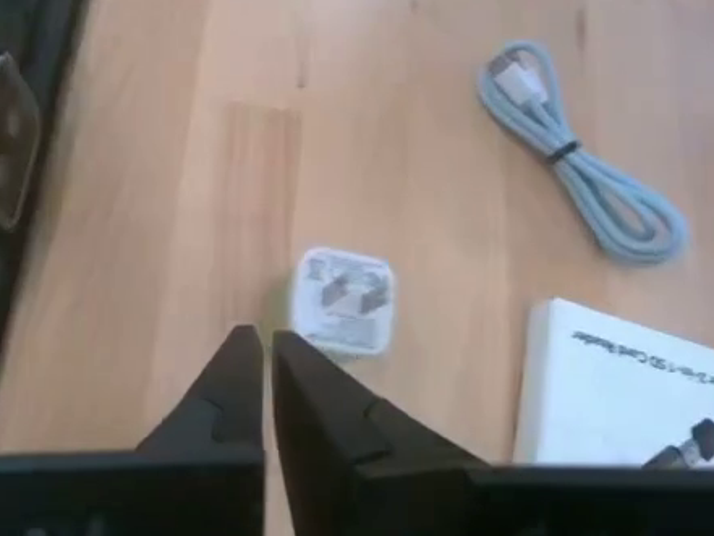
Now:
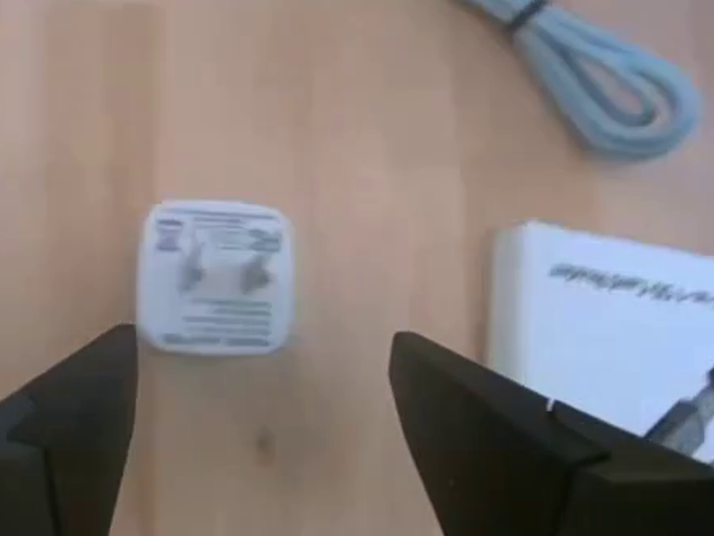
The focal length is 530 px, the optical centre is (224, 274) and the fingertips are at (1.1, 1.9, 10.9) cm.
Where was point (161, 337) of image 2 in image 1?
[307, 335]
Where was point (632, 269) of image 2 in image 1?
[634, 344]
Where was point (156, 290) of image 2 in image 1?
[304, 304]
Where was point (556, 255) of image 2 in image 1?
[576, 324]
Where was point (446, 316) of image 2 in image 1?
[494, 356]
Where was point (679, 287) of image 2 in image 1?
[670, 362]
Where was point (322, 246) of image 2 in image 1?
[412, 292]
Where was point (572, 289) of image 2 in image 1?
[588, 350]
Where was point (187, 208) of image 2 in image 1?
[329, 253]
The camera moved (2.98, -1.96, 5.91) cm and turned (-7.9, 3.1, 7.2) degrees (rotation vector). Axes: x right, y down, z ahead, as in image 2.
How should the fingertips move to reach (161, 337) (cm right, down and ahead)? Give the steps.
In image 1: (307, 335)
Lens distortion: small
Corrected for the turn = (307, 335) rotated by (7.9, -3.1, -7.2) degrees = (280, 253)
Shift in x = 280 - 161 = 119 px
Pixels from centre = 280 - 224 = 56 px
Depth = (focal length * move right - pixels from centre * move ahead) / shift = (530 * 2.98 - 56 * 5.91) / 119 = (1579.4 - 330.96) / 119 = 1248.44 / 119 = 10.5 cm
Right of the camera = (x - centre x) * depth / focal length = (161 - 224) * 10.5 / 530 = -1.2 cm
Down from the camera = (y - centre y) * depth / focal length = (337 - 274) * 10.5 / 530 = 1.2 cm
Offset = (right, down, depth) - fingertips = (-1.2, 1.2, 10.5) - (1.1, 1.9, 10.9) = (-2.3, -0.7, -0.4) cm
Between the fingers? maybe
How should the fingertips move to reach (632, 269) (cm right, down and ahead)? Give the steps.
In image 1: (634, 344)
Lens distortion: small
Corrected for the turn = (634, 344) rotated by (7.9, -3.1, -7.2) degrees = (590, 221)
Shift in y = 221 - 269 = -48 px
Pixels from centre = 221 - 274 = -53 px
Depth = (focal length * move down - pixels from centre * move ahead) / shift = (530 * (-1.96) - (-53) * 5.91) / (-48) = (-1038.8 - (-313.23)) / (-48) = -725.57 / (-48) = 15.1 cm
Right of the camera: about 11.8 cm
Down from the camera: about -0.2 cm
Offset = (right, down, depth) - fingertips = (11.8, -0.2, 15.1) - (1.1, 1.9, 10.9) = (10.7, -2.1, 4.2) cm
Between the fingers? no
